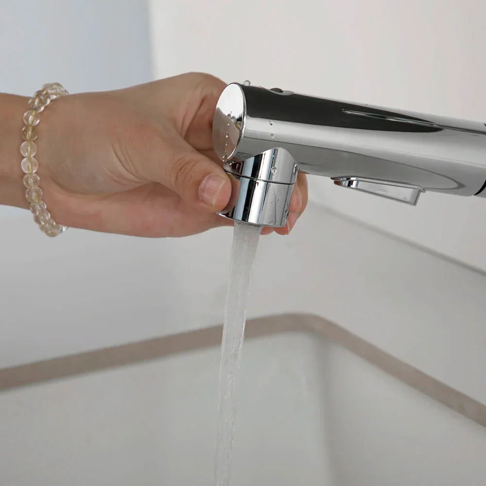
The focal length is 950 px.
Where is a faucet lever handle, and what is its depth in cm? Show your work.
Pixel: (383, 188)
Edges: (332, 179), (419, 195)
Size in the image = √((419 - 332)² + (195 - 179)²) = 88 px
True size ≈ 3.2 cm
Distance = focal length · true size / size in the image = 950 · 3.2 / 88 = 34.5 cm
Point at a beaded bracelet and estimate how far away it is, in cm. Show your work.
Pixel: (33, 163)
Edges: (38, 91), (48, 235)
Size in the image = √((48 - 38)² + (235 - 91)²) = 144 px
True size ≈ 6.8 cm
Distance = focal length · true size / size in the image = 950 · 6.8 / 144 = 44.9 cm
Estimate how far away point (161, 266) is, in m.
0.559
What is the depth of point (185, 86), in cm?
45.0
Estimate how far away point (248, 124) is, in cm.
31.8
